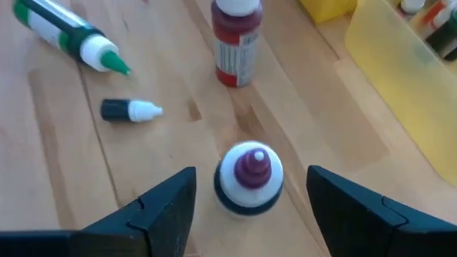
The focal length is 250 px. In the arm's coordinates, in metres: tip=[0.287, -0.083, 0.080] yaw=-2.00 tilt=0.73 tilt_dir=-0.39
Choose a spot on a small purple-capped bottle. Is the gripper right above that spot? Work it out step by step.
Small purple-capped bottle: pixel (250, 176)
Where the gripper would land: (257, 179)
Gap right in the image ~ -0.003 m
Gap up in the image ~ -0.001 m
Image right, in the arm's axes = (cos(yaw), sin(yaw)) = (cos(-2.00), sin(-2.00)) = (-0.416, -0.909)
Image up, in the arm's axes = (-sin(yaw), cos(yaw)) = (0.909, -0.416)
Move = gap right * image right + gap up * image up = -0.003 * (-0.416, -0.909) + (-0.001) * (0.909, -0.416) = (0.000, 0.003) m
New position = tip + move = (0.287, -0.083) + (0.000, 0.003) = (0.287, -0.080) m
Length of the move = sqrt(0.000**2 + 0.003**2) = 0.003 m
Lined up (within 0.02 m)? 0.003 < 0.02, so yes
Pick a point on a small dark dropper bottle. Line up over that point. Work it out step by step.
Small dark dropper bottle: pixel (131, 110)
Where the gripper would land: (257, 179)
Gap right in the image ~ -0.094 m
Gap up in the image ~ 0.069 m
Image right, in the arm's axes = (cos(yaw), sin(yaw)) = (cos(-2.00), sin(-2.00)) = (-0.416, -0.909)
Image up, in the arm's axes = (-sin(yaw), cos(yaw)) = (0.909, -0.416)
Move = gap right * image right + gap up * image up = -0.094 * (-0.416, -0.909) + 0.069 * (0.909, -0.416) = (0.102, 0.057) m
New position = tip + move = (0.287, -0.083) + (0.102, 0.057) = (0.389, -0.026) m
Length of the move = sqrt(0.102**2 + 0.057**2) = 0.117 m
Lined up to begin with (within 0.02 m)? 0.117 >= 0.02, so no
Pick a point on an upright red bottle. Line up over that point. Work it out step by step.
Upright red bottle: pixel (236, 38)
Where the gripper would land: (257, 179)
Gap right in the image ~ -0.009 m
Gap up in the image ~ 0.098 m
Image right, in the arm's axes = (cos(yaw), sin(yaw)) = (cos(-2.00), sin(-2.00)) = (-0.416, -0.909)
Image up, in the arm's axes = (-sin(yaw), cos(yaw)) = (0.909, -0.416)
Move = gap right * image right + gap up * image up = -0.009 * (-0.416, -0.909) + 0.098 * (0.909, -0.416) = (0.093, -0.033) m
New position = tip + move = (0.287, -0.083) + (0.093, -0.033) = (0.380, -0.116) m
Length of the move = sqrt(0.093**2 + (-0.033)**2) = 0.099 m
Lined up to begin with (within 0.02 m)? 0.099 >= 0.02, so no
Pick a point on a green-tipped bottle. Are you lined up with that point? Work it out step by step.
Green-tipped bottle: pixel (66, 35)
Where the gripper would land: (257, 179)
Gap right in the image ~ -0.150 m
Gap up in the image ~ 0.128 m
Image right, in the arm's axes = (cos(yaw), sin(yaw)) = (cos(-2.00), sin(-2.00)) = (-0.416, -0.909)
Image up, in the arm's axes = (-sin(yaw), cos(yaw)) = (0.909, -0.416)
Move = gap right * image right + gap up * image up = -0.150 * (-0.416, -0.909) + 0.128 * (0.909, -0.416) = (0.179, 0.083) m
New position = tip + move = (0.287, -0.083) + (0.179, 0.083) = (0.466, 0.000) m
Length of the move = sqrt(0.179**2 + 0.083**2) = 0.197 m
Lined up (within 0.02 m)? 0.197 >= 0.02, so no
